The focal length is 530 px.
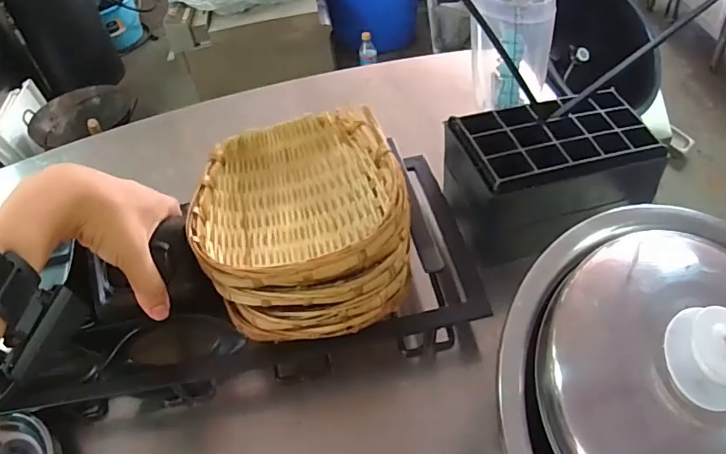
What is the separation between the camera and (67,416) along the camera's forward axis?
376mm

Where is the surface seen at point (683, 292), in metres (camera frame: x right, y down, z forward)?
(0.201, 0.033, 0.285)

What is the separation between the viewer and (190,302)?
381 millimetres

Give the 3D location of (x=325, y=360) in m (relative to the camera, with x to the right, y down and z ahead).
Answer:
(-0.029, 0.104, 0.406)

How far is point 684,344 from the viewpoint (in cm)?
25.5

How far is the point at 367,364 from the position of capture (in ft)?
1.375

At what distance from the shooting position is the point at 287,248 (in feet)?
1.239

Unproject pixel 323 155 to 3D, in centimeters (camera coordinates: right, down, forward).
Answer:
(-3.2, -5.8, 43.3)

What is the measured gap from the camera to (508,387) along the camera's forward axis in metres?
0.269

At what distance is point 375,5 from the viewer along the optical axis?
1984 mm

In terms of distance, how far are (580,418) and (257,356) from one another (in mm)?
256

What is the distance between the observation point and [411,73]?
2.189 ft

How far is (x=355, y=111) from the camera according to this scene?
16.97 inches

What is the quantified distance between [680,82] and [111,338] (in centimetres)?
237.7
